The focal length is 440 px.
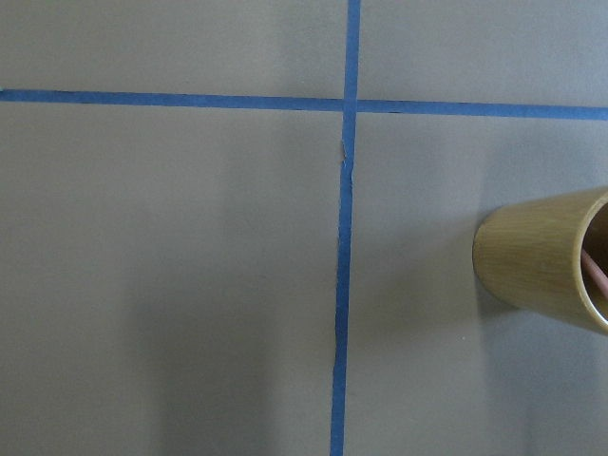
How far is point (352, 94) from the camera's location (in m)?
0.35

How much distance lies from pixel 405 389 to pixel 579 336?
0.14 m

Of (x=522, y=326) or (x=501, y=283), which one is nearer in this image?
(x=501, y=283)

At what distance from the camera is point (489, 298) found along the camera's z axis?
13.39 inches

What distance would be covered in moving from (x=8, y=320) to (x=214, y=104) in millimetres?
236

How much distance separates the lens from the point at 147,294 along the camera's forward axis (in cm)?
34.5

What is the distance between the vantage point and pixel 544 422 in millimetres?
335

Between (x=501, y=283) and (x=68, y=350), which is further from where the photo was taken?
(x=68, y=350)

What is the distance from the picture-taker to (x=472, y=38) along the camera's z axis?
348 millimetres

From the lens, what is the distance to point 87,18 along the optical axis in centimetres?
35.5

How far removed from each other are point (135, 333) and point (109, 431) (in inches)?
3.07

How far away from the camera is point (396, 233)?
343 millimetres

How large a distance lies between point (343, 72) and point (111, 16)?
193 millimetres

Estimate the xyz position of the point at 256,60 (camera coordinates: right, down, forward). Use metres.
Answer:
(-0.038, -0.133, 0.351)

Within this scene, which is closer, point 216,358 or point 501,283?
point 501,283

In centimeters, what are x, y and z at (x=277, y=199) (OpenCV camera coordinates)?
(-2.2, -2.1, 34.6)

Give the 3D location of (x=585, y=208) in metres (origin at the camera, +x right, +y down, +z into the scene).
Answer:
(0.141, -0.009, 0.220)

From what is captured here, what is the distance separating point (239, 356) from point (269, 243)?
0.09 m

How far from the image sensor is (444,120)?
0.35 m

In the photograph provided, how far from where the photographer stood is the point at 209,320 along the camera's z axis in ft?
1.13

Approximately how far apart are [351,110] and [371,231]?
0.10 m
